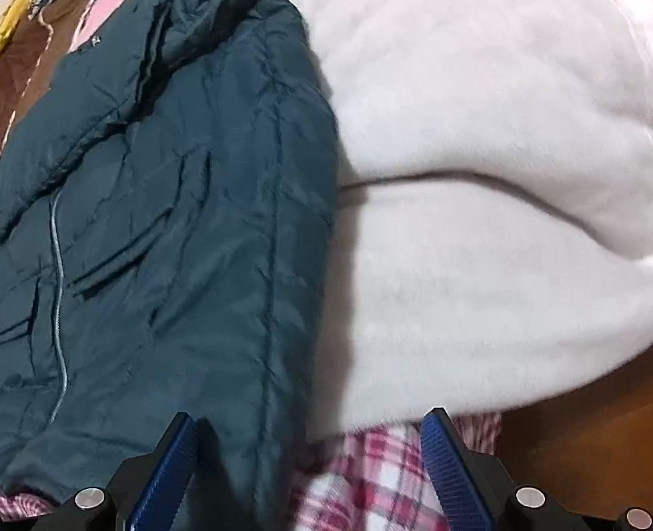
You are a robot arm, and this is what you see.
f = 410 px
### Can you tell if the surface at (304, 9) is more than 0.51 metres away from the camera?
no

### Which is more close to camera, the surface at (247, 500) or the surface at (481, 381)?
the surface at (247, 500)

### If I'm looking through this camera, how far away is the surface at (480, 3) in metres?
0.188 metres

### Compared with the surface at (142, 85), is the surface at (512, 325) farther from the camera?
no

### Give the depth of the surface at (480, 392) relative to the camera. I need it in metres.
0.141 metres

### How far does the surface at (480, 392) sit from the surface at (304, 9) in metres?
0.280 metres

